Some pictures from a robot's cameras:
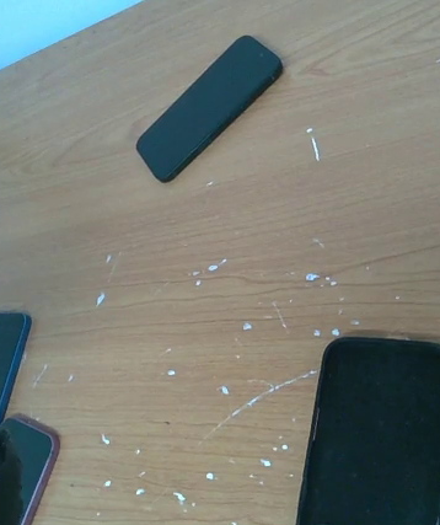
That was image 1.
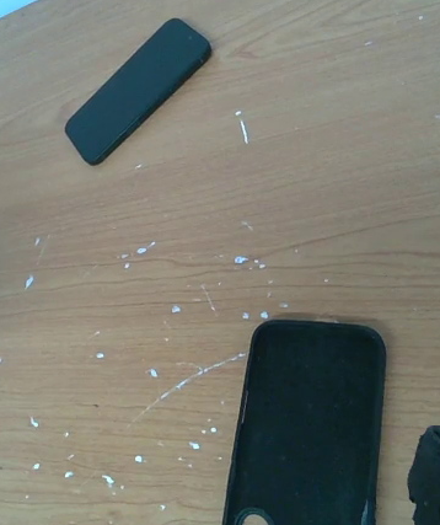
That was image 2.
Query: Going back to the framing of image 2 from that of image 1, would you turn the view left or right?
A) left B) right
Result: B
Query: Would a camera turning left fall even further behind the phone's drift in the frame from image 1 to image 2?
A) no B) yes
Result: A
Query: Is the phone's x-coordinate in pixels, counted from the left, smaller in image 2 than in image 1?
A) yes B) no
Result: A
